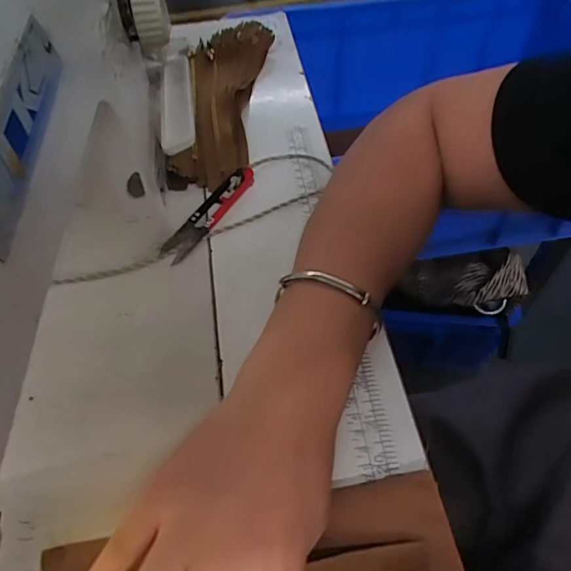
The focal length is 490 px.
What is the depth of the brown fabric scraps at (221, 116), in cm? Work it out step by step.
Opposite edges: (244, 22), (209, 191)
Actual size: about 16.1 cm
Size in pixels = sqrt((244 - 209)^2 + (191 - 22)^2) = 173 px
Distance = focal length * actual size / size in pixels = 490 * 16.1 / 173 = 45.6 cm
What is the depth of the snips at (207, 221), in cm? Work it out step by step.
Opposite edges: (248, 167), (163, 255)
Actual size: about 9.6 cm
Size in pixels = sqrt((248 - 163)^2 + (255 - 167)^2) = 122 px
Distance = focal length * actual size / size in pixels = 490 * 9.6 / 122 = 38.6 cm
